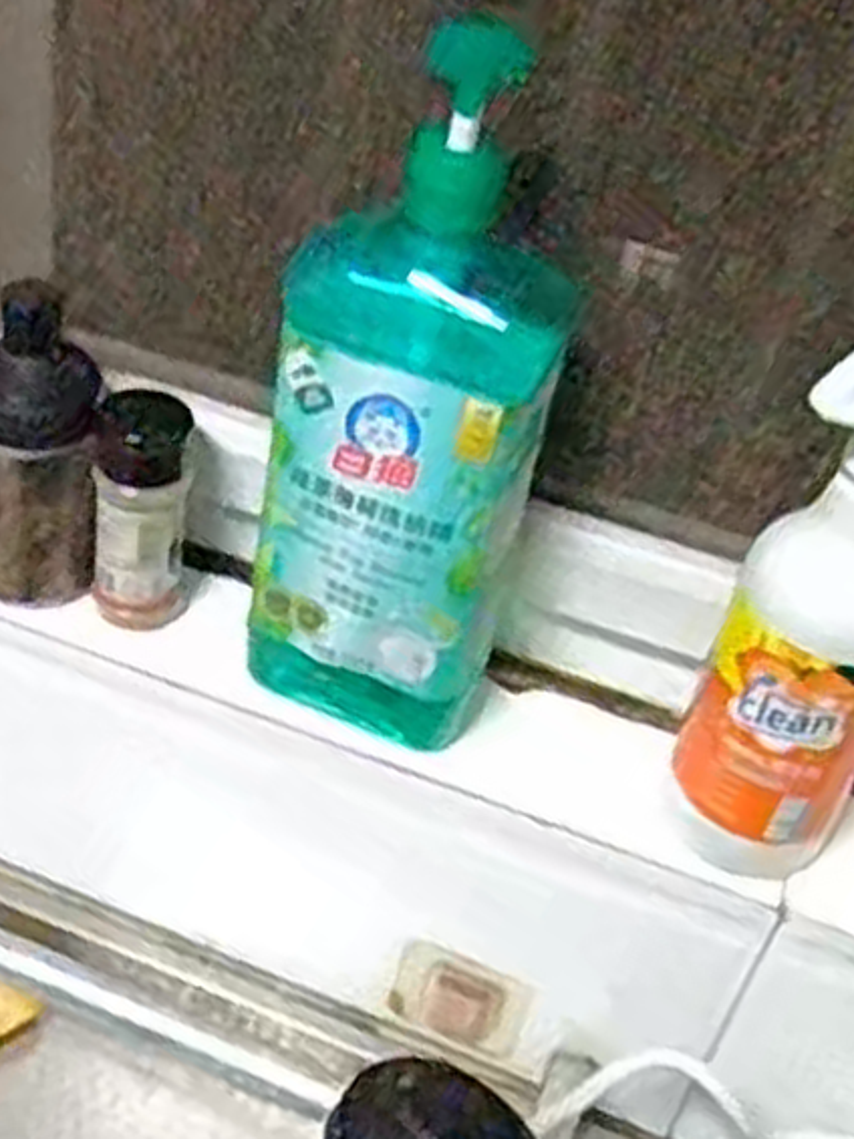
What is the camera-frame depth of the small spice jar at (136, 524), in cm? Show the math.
Opposite edges: (147, 388), (140, 631)
Real span across the view ~ 10.4 cm
Span in the image = sqrt((147 - 140)**2 + (631 - 388)**2) = 243 px
Focal length ~ 1470 px
Depth = focal length * real span / span in the image = 1470 * 10.4 / 243 = 62.9 cm
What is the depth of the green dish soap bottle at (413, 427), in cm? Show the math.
Opposite edges: (501, 18), (324, 712)
Real span across the view ~ 26.3 cm
Span in the image = sqrt((501 - 324)**2 + (712 - 18)**2) = 716 px
Depth = focal length * real span / span in the image = 1470 * 26.3 / 716 = 54.0 cm
